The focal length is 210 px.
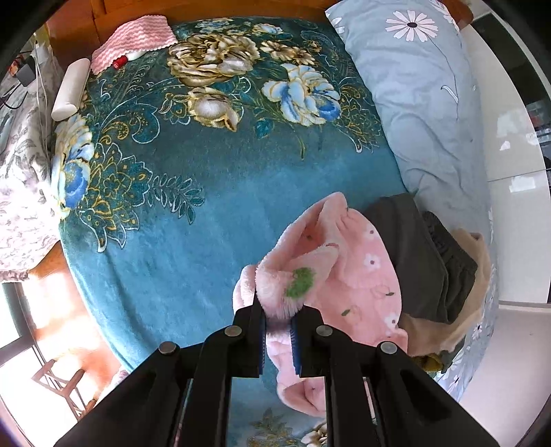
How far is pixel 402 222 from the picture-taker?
0.354 m

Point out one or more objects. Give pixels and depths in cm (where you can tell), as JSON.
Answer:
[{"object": "teal floral blanket", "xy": [192, 220], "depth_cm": 31.1}, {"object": "beige garment", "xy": [480, 286]}, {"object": "pale blue pillow", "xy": [413, 96], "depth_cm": 36.9}, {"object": "dark grey garment", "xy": [416, 254], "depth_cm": 33.8}, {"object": "pink fleece garment", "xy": [348, 274]}]

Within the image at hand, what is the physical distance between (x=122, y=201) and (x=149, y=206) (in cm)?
5.2

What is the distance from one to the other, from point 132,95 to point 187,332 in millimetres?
449

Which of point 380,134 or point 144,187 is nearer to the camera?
point 144,187

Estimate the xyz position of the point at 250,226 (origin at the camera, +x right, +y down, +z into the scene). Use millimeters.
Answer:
(-39, -16, 342)

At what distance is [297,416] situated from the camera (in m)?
0.327

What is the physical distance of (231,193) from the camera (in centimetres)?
33.5

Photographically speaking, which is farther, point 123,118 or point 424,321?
point 424,321

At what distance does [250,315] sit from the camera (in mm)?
90

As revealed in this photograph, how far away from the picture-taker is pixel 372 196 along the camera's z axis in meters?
0.431

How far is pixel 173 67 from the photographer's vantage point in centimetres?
29.8

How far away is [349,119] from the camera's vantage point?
1.428 ft

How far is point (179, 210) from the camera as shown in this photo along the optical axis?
0.305 meters

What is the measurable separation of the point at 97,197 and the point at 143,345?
0.254m

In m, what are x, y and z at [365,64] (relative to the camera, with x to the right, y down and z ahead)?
(0.264, -0.496, 0.416)

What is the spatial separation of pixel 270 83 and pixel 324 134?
0.167m

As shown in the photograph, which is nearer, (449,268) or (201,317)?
(201,317)
